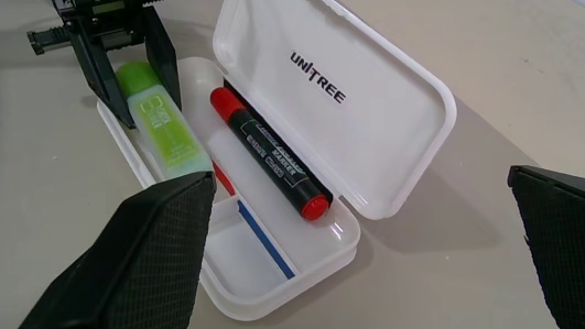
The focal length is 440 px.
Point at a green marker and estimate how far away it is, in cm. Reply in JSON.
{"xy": [170, 139], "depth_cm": 27.0}
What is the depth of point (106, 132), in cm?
29.1
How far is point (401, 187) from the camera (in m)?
0.247
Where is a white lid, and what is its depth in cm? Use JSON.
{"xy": [355, 107], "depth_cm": 26.5}
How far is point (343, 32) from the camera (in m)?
0.262
